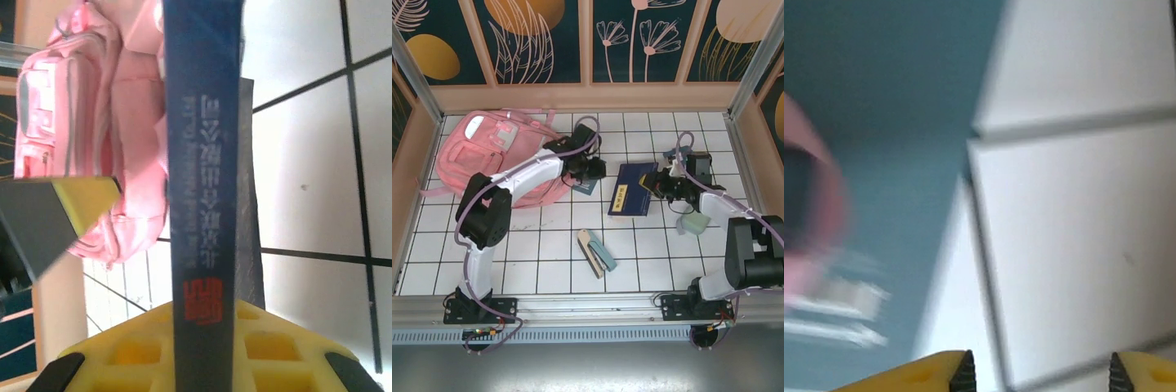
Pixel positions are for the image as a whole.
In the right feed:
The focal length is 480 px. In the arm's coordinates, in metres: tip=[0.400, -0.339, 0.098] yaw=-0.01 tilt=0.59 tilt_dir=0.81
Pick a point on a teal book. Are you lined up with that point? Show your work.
Teal book: at (830, 111)
Where the gripper would land: (939, 284)
Offset right in the image ≈ -0.036 m
Offset up in the image ≈ 0.059 m
Image right, in the arm's axes = (cos(yaw), sin(yaw)) = (cos(-0.01), sin(-0.01)) = (1.000, -0.010)
Image up, in the arm's axes = (-sin(yaw), cos(yaw)) = (0.010, 1.000)
Move = offset right × image right + offset up × image up = -0.036 × (1.000, -0.010) + 0.059 × (0.010, 1.000) = (-0.035, 0.059) m
Target = tip + move = (0.400, -0.339) + (-0.035, 0.059) = (0.365, -0.280) m
Distance to move = √((-0.035)² + 0.059²) = 0.069 m
Lined up (within 0.02 m)? 0.069 ≥ 0.02, so no
